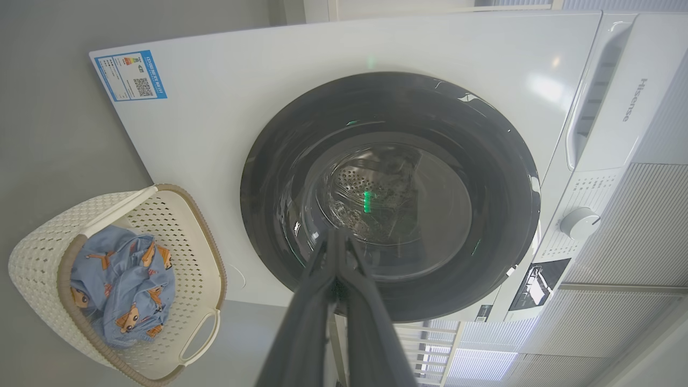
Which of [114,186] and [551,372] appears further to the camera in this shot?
[551,372]

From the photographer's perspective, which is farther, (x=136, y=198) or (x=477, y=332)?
(x=477, y=332)

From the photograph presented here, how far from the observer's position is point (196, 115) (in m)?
0.411

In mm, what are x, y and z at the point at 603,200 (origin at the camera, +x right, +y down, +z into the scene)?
(411, 19, 398)

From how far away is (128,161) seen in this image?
470mm

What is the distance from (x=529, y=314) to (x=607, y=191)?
0.307m

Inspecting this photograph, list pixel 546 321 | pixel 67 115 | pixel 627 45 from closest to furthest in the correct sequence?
pixel 627 45 < pixel 67 115 < pixel 546 321

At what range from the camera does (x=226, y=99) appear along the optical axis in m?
0.390

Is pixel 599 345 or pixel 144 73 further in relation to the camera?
pixel 599 345

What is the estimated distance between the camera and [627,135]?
345 millimetres

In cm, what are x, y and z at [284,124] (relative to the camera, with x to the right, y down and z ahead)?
(-8.0, -8.8, 36.5)

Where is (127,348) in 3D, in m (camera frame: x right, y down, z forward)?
(-0.356, 0.265, 0.421)

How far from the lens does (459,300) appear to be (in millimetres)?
479

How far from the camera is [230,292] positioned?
2.158ft

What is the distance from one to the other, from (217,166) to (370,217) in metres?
0.294

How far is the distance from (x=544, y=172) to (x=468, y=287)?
230 mm

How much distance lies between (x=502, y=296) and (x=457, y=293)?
0.440 ft

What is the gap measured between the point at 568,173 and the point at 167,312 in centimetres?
71.1

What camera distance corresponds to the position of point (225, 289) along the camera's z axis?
526 mm

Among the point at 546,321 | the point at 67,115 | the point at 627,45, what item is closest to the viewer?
the point at 627,45

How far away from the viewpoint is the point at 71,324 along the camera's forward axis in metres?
0.302

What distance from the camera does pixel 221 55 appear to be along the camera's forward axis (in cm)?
36.0

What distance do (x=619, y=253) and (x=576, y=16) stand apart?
1.795 metres
